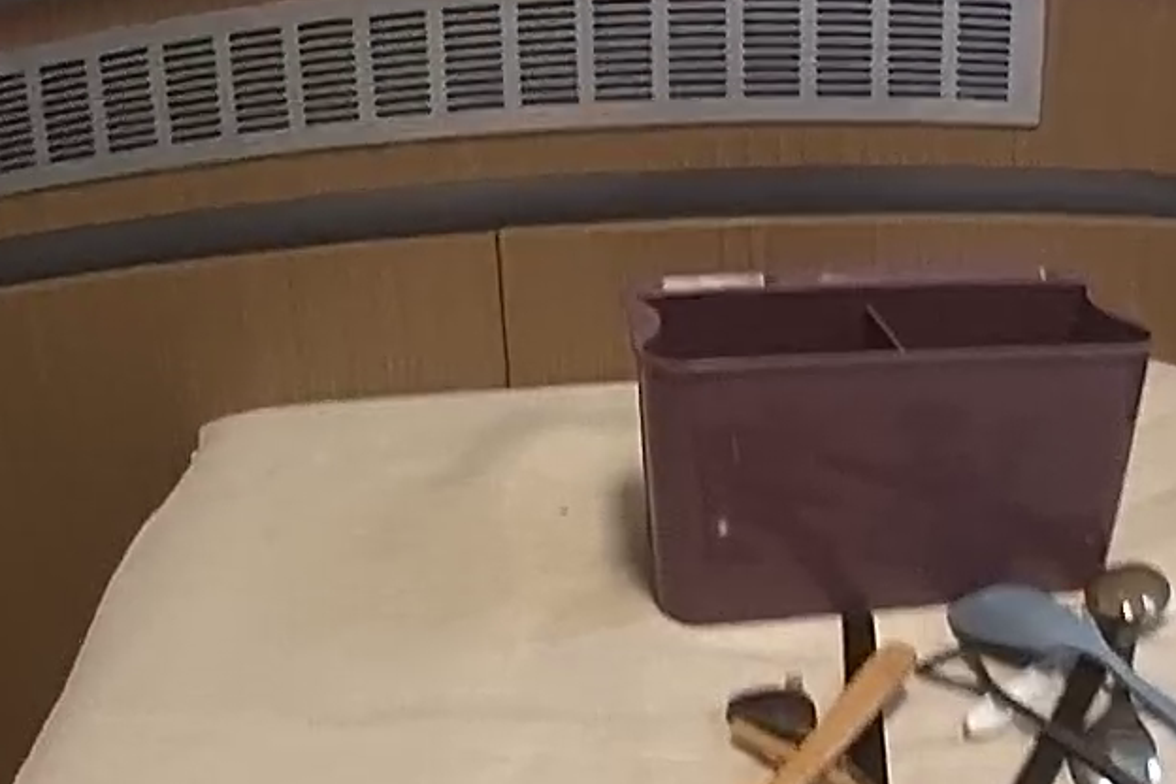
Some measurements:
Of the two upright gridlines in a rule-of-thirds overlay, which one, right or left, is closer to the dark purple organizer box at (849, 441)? Right
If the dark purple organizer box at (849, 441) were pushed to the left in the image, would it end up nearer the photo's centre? Yes
